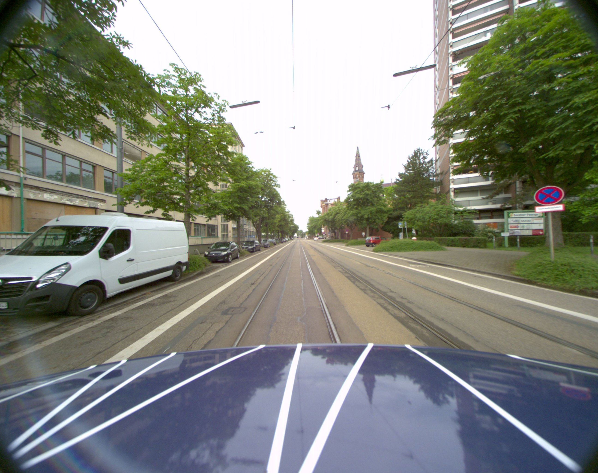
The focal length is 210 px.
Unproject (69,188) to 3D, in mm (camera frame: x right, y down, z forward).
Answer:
(-19023, -4133, 17346)

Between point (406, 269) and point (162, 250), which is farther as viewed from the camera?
point (406, 269)

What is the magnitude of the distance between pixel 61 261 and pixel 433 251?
21.1 m

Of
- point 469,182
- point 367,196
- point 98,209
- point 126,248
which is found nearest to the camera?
point 126,248

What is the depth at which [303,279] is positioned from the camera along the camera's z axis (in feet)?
27.3

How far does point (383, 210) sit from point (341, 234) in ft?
118

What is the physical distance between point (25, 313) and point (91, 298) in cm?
100

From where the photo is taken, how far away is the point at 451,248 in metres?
20.4

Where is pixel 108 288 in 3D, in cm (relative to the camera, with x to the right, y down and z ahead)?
(-488, 125, 534)

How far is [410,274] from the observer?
895 cm

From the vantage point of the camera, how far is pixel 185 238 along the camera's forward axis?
30.2 ft

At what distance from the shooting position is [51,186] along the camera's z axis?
1608 cm

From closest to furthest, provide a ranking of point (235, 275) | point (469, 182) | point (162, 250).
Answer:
point (162, 250), point (235, 275), point (469, 182)

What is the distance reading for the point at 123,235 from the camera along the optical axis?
584 centimetres

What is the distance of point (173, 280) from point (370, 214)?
28140 mm

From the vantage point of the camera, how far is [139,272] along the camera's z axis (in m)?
6.43

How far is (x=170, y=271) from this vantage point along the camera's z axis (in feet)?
26.0

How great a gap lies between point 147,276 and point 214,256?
292 inches

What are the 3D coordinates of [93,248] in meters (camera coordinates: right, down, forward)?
(-6.02, 0.28, 6.12)

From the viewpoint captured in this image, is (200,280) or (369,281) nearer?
(369,281)

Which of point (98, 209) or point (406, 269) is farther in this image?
point (98, 209)

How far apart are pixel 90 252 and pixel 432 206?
30.3 metres

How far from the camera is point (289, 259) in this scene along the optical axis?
1605 cm
